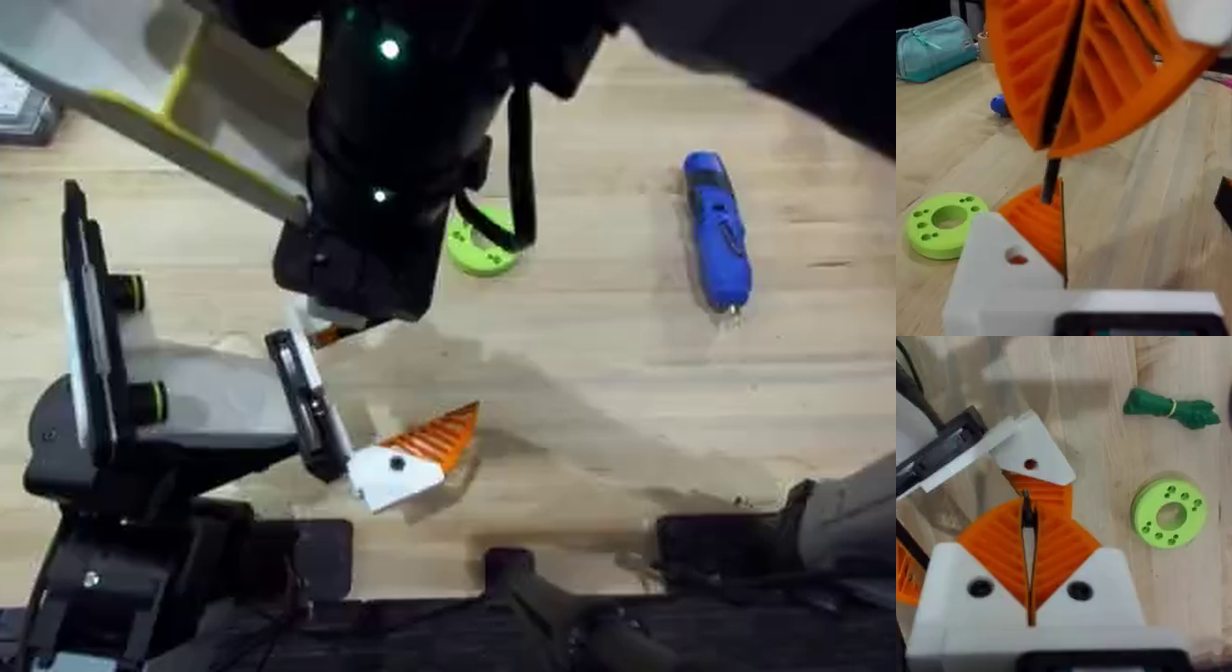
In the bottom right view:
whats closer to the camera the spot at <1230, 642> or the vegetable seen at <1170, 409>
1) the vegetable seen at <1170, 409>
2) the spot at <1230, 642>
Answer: 1)
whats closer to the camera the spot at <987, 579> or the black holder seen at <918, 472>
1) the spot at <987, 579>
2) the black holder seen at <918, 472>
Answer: 1)
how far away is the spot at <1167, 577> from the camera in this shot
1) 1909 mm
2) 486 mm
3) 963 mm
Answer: 2)
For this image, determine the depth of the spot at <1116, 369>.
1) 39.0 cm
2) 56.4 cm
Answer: 1)
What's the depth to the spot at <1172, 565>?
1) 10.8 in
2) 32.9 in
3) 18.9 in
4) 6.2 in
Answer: 3)
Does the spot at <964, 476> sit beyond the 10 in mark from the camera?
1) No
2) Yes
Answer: 2)
